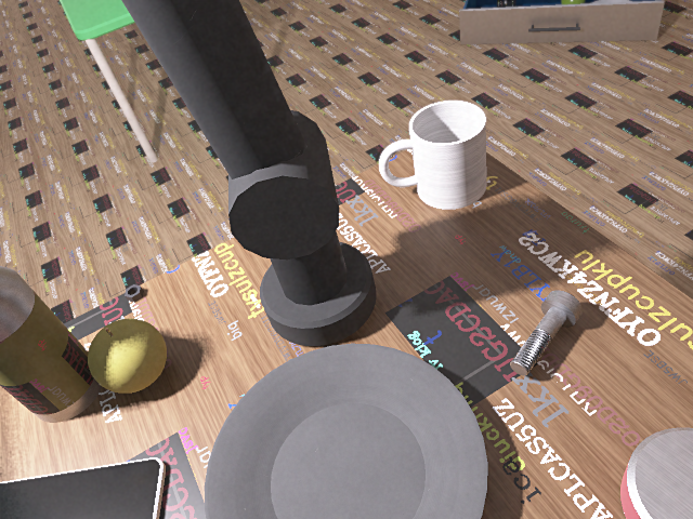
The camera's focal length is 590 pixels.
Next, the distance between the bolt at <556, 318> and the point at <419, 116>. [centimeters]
25.1
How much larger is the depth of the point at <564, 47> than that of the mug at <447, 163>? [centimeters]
138.5
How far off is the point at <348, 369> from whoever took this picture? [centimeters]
48.7
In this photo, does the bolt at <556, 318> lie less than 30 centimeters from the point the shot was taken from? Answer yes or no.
no
